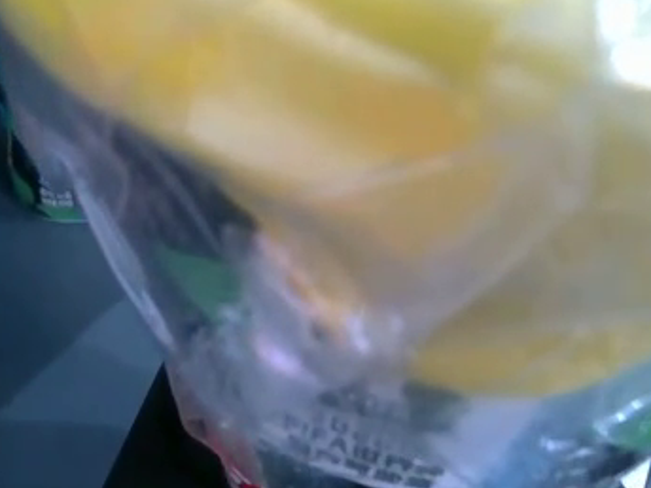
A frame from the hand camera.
Tell me the distance from the viewpoint to the point at <99, 316>. Measure in cm.
approximately 30.4 centimetres

Is the separation between the point at <122, 403> and the camera under 50 centimetres? Yes or no?
yes

Tell me the distance between the camera and the point at <76, 468>. Measure in cm.
approximately 24.8 centimetres

